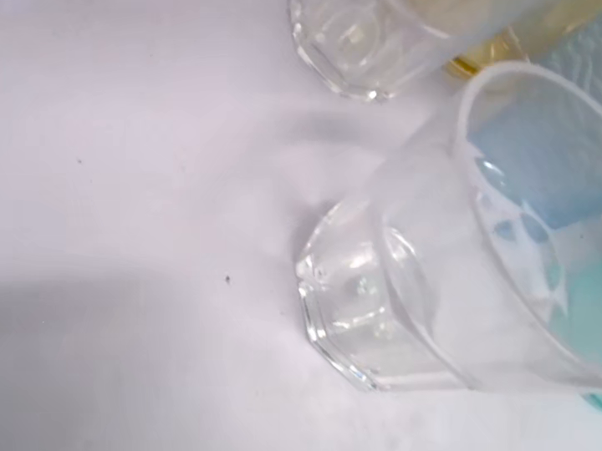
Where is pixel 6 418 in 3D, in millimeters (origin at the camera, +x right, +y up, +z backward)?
(-81, -49, -148)

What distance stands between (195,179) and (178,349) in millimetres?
57

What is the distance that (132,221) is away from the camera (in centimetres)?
18.4

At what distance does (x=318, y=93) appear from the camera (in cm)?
25.2

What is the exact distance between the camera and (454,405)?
234mm

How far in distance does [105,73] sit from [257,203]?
2.87 inches

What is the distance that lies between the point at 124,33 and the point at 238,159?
0.064 m

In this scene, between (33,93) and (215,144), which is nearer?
(33,93)

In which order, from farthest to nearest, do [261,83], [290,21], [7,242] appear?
[290,21] → [261,83] → [7,242]

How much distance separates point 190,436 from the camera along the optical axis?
0.571ft

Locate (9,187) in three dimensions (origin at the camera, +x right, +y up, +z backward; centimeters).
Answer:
(-9.2, 1.1, -16.5)

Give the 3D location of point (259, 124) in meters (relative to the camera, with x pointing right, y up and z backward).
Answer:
(-0.018, 0.039, -0.227)

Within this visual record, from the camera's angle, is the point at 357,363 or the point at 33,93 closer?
the point at 33,93

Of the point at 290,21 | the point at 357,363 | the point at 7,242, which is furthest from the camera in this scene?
the point at 290,21

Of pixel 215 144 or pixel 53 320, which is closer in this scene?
pixel 53 320

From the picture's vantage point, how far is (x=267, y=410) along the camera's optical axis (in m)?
0.190

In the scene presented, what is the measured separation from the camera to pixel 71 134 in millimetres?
181

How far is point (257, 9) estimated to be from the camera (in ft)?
0.815

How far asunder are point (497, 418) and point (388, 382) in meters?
0.064

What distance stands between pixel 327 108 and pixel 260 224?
0.068 metres

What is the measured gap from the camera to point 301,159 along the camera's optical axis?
233 millimetres

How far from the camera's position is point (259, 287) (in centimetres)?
20.3

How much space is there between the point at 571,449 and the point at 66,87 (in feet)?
0.802
